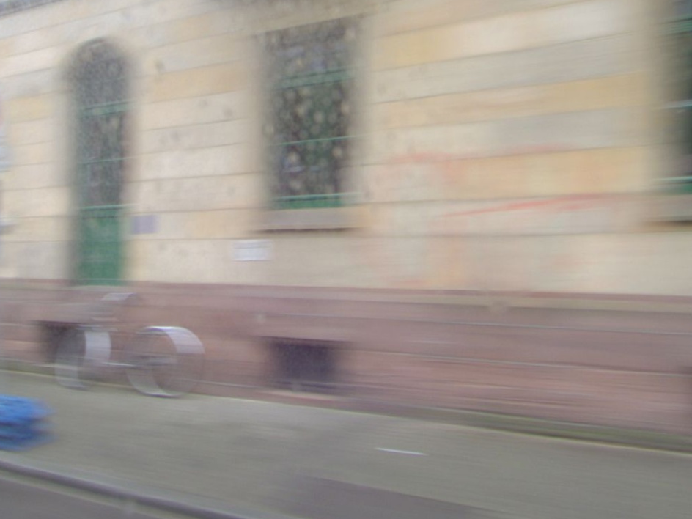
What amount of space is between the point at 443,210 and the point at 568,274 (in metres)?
1.14

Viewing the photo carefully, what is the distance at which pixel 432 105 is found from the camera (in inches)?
259

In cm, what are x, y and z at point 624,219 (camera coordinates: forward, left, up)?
(596, -212, 30)

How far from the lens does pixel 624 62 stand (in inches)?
236

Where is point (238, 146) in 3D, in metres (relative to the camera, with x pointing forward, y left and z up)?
(7.40, 1.12, 1.13)

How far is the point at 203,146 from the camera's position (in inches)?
298

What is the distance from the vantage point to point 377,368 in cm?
670

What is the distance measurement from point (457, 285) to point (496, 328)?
18.7 inches

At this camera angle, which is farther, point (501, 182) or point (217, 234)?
point (217, 234)

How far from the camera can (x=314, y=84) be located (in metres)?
7.32

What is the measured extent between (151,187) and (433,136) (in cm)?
323

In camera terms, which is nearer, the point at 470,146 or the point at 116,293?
the point at 470,146

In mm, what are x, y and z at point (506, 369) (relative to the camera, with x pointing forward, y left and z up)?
(6244, -1298, -869)

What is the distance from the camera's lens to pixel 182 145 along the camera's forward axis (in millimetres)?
7678

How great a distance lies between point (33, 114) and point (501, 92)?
5739 millimetres

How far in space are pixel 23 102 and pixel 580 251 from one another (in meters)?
6.80

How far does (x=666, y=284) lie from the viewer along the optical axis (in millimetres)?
5835

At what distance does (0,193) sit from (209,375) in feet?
13.0

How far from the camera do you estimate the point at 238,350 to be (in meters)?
7.31

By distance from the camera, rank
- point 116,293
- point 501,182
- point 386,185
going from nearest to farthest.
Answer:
point 501,182, point 386,185, point 116,293

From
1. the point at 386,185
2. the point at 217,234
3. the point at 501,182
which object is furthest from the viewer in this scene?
the point at 217,234

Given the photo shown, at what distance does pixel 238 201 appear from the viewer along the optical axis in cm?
739
